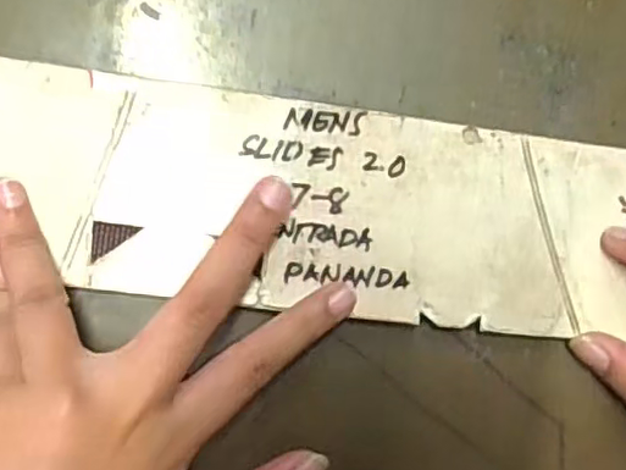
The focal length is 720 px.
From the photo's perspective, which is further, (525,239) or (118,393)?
(525,239)

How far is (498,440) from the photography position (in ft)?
0.92

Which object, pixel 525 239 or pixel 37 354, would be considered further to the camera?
pixel 525 239

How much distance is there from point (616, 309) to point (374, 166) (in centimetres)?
11.2

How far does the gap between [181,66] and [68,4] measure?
43 mm

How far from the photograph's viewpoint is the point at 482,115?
27.6cm

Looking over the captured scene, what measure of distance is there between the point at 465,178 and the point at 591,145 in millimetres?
53

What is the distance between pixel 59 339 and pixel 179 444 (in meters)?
0.05

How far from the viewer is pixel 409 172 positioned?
26.6 cm

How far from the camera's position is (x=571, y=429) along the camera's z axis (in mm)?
285

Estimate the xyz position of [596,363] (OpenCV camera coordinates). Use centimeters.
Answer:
(10.8, 4.9, 27.3)

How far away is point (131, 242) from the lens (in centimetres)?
25.3

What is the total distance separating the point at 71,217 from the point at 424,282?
0.13 metres

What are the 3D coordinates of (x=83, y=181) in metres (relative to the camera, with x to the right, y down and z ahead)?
(-0.079, -0.019, 0.249)

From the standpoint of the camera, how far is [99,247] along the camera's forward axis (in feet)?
0.83

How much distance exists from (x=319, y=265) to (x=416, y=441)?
3.17 inches

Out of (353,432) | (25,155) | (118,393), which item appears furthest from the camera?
(353,432)

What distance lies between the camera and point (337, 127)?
259 mm

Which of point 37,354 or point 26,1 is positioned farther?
point 26,1

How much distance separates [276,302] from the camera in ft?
0.85

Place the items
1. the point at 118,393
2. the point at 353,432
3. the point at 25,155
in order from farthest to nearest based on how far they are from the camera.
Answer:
1. the point at 353,432
2. the point at 25,155
3. the point at 118,393

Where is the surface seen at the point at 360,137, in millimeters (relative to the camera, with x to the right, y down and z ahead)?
(17, -35, 261)

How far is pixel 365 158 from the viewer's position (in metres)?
0.26
